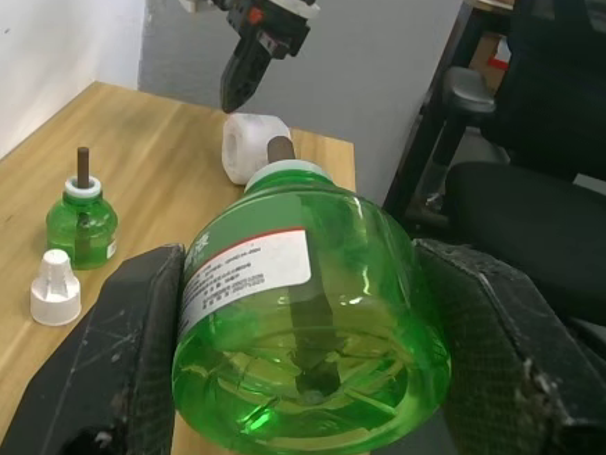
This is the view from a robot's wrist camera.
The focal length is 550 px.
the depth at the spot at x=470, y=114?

930mm

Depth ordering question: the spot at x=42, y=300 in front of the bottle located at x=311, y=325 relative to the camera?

no

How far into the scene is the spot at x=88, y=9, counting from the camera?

520mm

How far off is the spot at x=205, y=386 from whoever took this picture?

81mm

